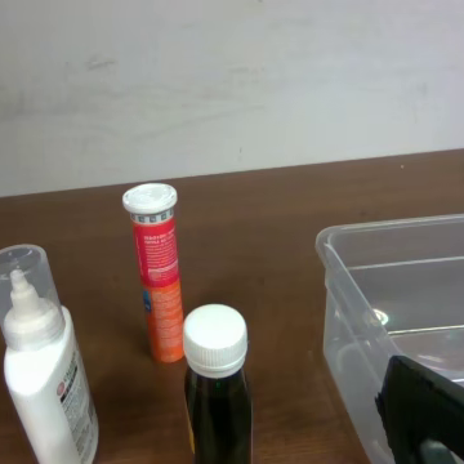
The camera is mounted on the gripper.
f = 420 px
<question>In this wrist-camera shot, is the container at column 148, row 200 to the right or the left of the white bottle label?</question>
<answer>right</answer>
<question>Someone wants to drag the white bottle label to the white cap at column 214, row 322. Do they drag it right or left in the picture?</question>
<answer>right</answer>
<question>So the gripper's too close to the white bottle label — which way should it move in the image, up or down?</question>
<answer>up</answer>
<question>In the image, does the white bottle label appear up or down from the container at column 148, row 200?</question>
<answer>down</answer>
